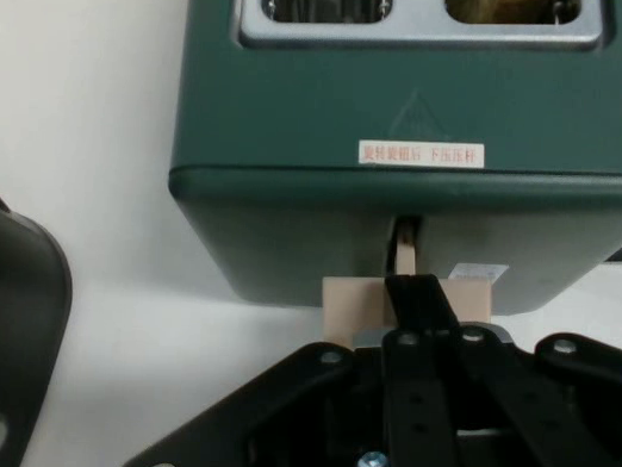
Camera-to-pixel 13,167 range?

14.2 inches.

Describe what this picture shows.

A black robot gripper is at the beige lever of a dark green toaster standing on a white surface.

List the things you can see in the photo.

toaster, beige lever, white label, black gripper, white surface

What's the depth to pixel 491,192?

6.9 inches.

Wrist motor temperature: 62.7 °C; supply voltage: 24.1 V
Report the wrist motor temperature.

62.7 °C

